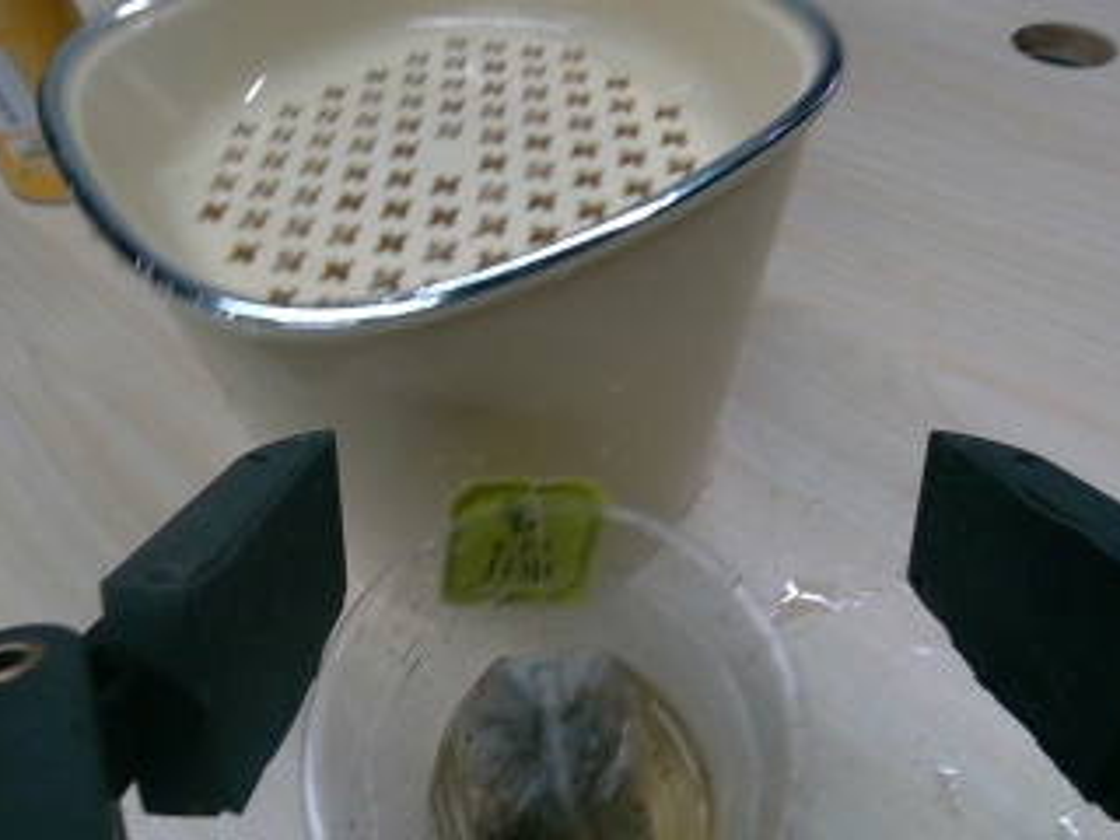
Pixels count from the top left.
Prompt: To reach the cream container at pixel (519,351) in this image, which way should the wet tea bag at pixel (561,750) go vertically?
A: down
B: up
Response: B

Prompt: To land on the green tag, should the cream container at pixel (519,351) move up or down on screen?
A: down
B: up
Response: A

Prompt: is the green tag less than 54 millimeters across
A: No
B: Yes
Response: B

